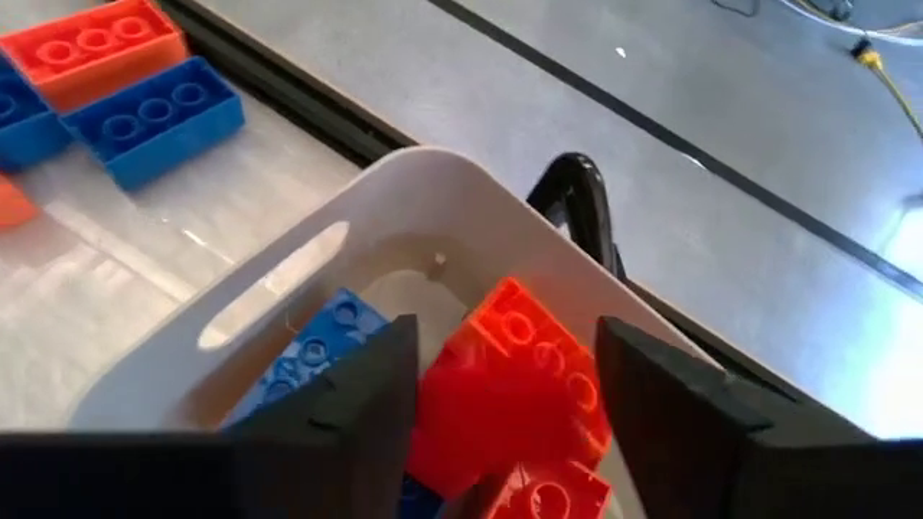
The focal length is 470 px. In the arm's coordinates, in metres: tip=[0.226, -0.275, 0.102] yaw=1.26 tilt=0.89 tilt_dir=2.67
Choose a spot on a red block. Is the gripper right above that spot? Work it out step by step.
Red block: at (508, 378)
Spot straight below the gripper: (454, 396)
Gap right in the image: about 0.017 m
Gap up in the image: about 0.006 m
Image right, in the arm's axes = (cos(yaw), sin(yaw)) = (cos(1.26), sin(1.26)) = (0.306, 0.952)
Image up, in the arm's axes = (-sin(yaw), cos(yaw)) = (-0.952, 0.306)
Move = gap right * image right + gap up * image up = 0.017 * (0.306, 0.952) + 0.006 * (-0.952, 0.306) = (-0.001, 0.018) m
New position = tip + move = (0.226, -0.275) + (-0.001, 0.018) = (0.225, -0.257) m
Distance to move = sqrt((-0.001)^2 + 0.018^2) = 0.018 m
Lined up (within 0.02 m)? 0.018 < 0.02, so yes
